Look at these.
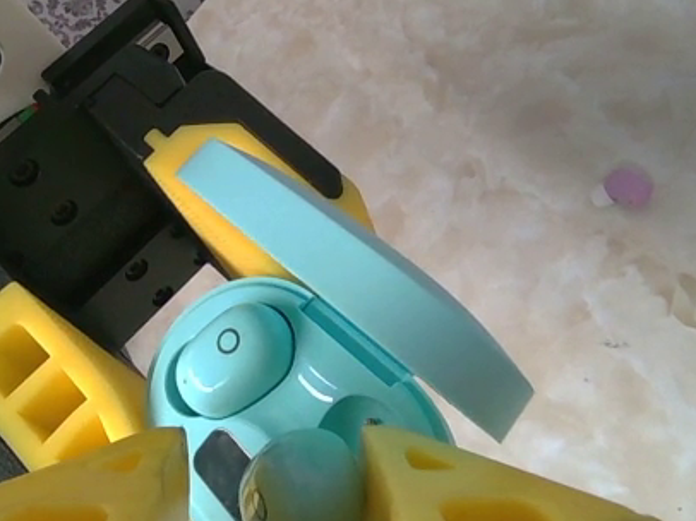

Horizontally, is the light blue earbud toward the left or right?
Left.
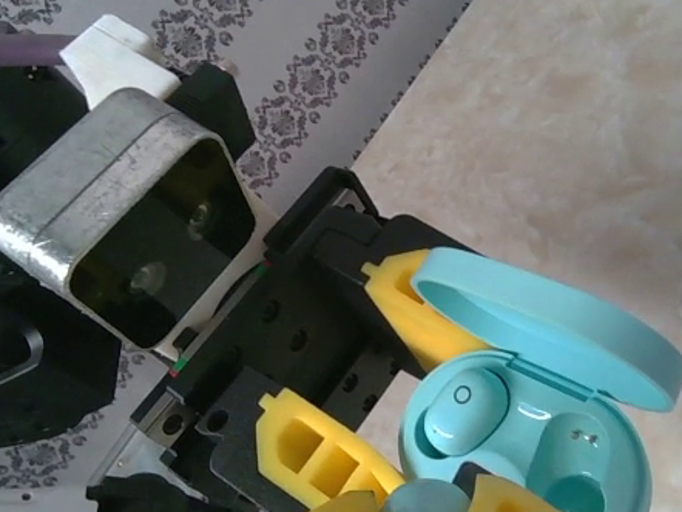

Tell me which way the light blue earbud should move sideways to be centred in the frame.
Left.
